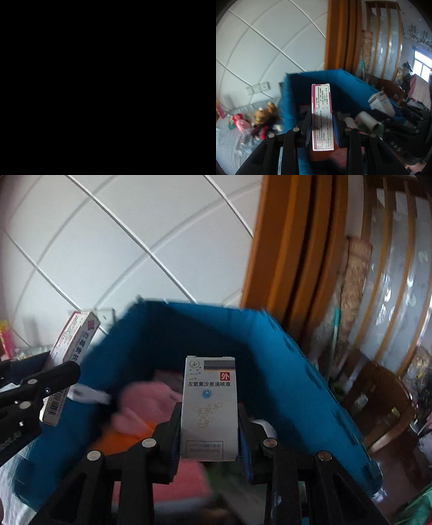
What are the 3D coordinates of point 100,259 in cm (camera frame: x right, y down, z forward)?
(-49.5, -40.7, 62.0)

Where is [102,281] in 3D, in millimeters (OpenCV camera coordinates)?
(-499, -318, 672)

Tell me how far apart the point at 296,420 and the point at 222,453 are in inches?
11.23

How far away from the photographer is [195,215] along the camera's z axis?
639mm

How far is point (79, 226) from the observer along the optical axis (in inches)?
19.67

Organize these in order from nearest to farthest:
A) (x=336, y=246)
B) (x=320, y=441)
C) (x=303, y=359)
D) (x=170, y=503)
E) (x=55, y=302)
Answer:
1. (x=170, y=503)
2. (x=320, y=441)
3. (x=303, y=359)
4. (x=55, y=302)
5. (x=336, y=246)

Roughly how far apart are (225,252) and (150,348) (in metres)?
0.541

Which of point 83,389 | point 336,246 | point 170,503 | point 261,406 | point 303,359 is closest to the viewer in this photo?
point 170,503

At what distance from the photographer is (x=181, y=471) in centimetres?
15.9

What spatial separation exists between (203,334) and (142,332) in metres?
0.192

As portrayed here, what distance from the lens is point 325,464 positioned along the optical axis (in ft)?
0.201

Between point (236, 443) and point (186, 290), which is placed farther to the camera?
point (186, 290)

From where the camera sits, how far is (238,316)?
581 millimetres

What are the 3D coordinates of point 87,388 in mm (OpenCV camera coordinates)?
(-161, 47, 190)

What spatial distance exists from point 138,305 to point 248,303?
0.506 m

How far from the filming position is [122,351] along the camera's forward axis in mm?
357

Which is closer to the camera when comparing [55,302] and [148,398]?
[148,398]

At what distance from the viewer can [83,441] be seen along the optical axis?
0.177m

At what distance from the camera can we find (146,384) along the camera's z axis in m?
0.272

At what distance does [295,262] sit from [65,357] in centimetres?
86.2

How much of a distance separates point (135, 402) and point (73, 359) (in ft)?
0.476

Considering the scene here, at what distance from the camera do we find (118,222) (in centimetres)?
56.3
